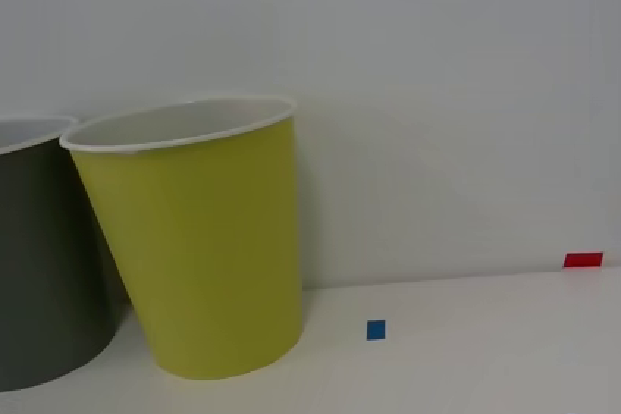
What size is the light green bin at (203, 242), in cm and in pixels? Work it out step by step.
True span ~ 28.5 cm
Edges: (173, 105), (224, 378)
Span in pixels = sqrt((224 - 173)**2 + (378 - 105)**2) = 278 px
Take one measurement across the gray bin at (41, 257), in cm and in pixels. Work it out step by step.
True span ~ 26.2 cm
Edges: (61, 118), (61, 376)
Span in pixels = 376 - 118 = 258 px
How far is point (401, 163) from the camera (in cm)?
62.8
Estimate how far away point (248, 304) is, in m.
0.518
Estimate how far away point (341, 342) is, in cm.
58.3
